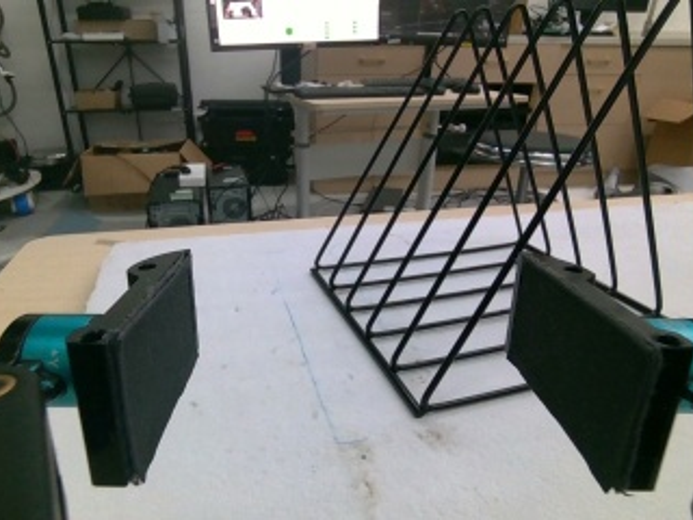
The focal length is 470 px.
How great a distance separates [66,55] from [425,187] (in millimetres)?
2380

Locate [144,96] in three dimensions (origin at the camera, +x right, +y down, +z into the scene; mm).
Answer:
(-1205, -973, 2695)

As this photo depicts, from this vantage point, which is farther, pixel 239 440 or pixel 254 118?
pixel 254 118

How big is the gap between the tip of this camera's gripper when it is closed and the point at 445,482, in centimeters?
11.9

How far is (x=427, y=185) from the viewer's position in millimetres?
2182

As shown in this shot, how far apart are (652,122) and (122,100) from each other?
3141 mm

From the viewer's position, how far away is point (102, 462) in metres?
0.07

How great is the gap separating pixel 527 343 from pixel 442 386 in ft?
0.49

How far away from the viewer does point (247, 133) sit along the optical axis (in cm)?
275.8

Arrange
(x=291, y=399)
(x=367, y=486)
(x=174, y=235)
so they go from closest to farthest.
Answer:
(x=367, y=486), (x=291, y=399), (x=174, y=235)

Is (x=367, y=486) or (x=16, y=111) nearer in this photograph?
(x=367, y=486)

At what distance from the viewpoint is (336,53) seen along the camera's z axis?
8.223ft

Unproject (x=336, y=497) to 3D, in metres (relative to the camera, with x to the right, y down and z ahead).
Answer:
(-0.004, 0.092, 0.182)

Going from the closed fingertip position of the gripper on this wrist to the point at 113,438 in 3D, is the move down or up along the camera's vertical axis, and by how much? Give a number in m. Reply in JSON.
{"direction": "down", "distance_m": 0.019}

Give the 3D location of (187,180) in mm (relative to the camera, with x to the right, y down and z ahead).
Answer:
(-553, -274, 1588)

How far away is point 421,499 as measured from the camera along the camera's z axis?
0.604ft

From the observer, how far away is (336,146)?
6.480 feet

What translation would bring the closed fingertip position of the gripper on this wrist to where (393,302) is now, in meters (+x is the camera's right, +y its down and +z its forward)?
(0.030, 0.021, 0.202)

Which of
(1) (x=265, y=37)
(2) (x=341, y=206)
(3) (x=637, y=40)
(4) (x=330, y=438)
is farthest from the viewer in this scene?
(3) (x=637, y=40)

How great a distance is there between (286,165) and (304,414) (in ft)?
8.98

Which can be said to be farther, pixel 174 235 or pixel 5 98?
pixel 5 98

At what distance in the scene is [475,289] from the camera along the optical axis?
0.34 m

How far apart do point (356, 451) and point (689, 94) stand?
144.74 inches

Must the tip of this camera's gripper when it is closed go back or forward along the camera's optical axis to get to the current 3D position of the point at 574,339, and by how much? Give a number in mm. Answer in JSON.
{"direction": "back", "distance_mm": 27}

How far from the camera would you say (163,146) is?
8.430ft

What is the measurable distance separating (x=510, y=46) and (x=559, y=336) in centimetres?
291.7

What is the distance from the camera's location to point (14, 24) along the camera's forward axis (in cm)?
258.7
